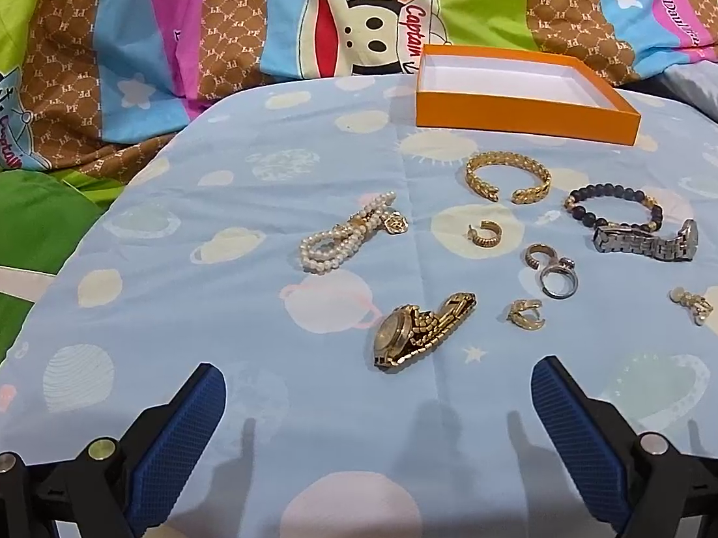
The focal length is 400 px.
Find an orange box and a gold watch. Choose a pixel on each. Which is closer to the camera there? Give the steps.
Orange box: at (485, 106), depth ≈ 31.3 cm
Gold watch: at (409, 332), depth ≈ 16.0 cm
Depths: 16.0 < 31.3
Closer: gold watch
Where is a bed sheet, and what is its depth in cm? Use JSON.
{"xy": [362, 518], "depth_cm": 11.4}
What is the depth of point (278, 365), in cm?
16.5
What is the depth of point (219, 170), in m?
0.303
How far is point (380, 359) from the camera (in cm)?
15.9
